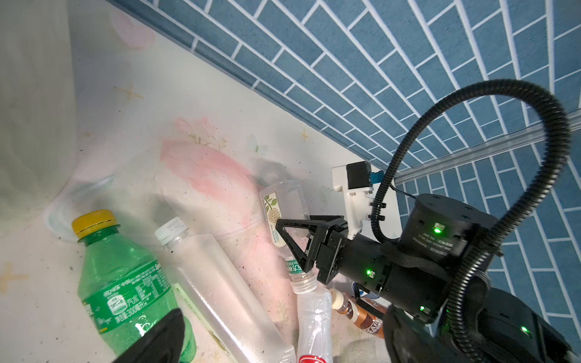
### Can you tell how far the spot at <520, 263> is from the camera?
The camera sees the spot at <520, 263> at a depth of 0.524 meters.

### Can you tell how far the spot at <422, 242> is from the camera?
The camera sees the spot at <422, 242> at a depth of 0.197 meters.

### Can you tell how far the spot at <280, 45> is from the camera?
The camera sees the spot at <280, 45> at a depth of 0.359 meters.

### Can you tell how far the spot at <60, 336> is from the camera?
The camera sees the spot at <60, 336> at a depth of 0.185 meters.

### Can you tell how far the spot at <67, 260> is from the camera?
The camera sees the spot at <67, 260> at a depth of 0.200 meters.

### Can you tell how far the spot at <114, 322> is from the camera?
The camera sees the spot at <114, 322> at a depth of 0.168 meters.

